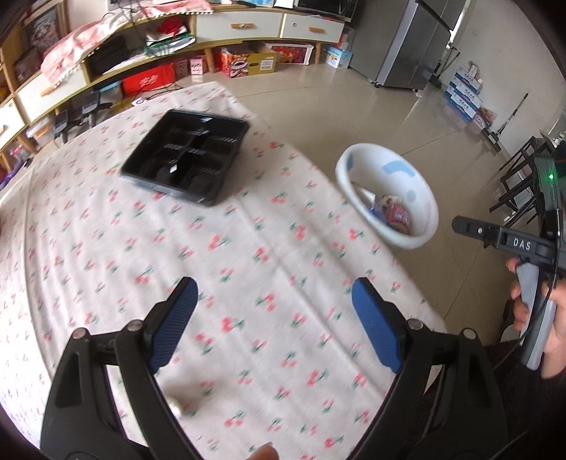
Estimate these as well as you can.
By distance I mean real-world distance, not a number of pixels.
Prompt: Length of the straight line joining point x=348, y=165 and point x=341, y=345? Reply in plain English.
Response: The real-world distance between point x=348, y=165 and point x=341, y=345 is approximately 26.2 cm.

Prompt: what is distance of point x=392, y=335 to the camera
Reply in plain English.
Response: The range from the camera to point x=392, y=335 is 6.3 cm.

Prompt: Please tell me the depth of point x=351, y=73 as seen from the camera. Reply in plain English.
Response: In camera coordinates, point x=351, y=73 has a depth of 126.7 cm.

